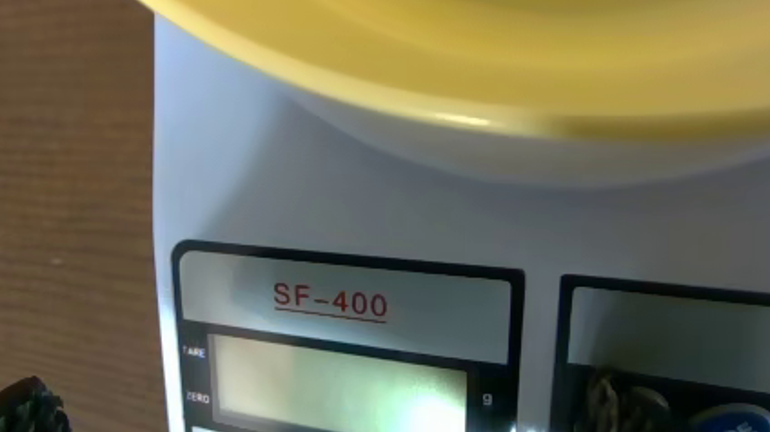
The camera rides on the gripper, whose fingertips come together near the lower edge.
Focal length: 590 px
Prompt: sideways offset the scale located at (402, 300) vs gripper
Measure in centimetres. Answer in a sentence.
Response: Measured left/right from the fingertips, the scale located at (402, 300) sits 1.5 centimetres right.

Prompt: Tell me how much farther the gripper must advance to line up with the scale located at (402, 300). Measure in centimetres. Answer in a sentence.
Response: The approach-axis offset between the TCP and the scale located at (402, 300) is 1.6 centimetres.

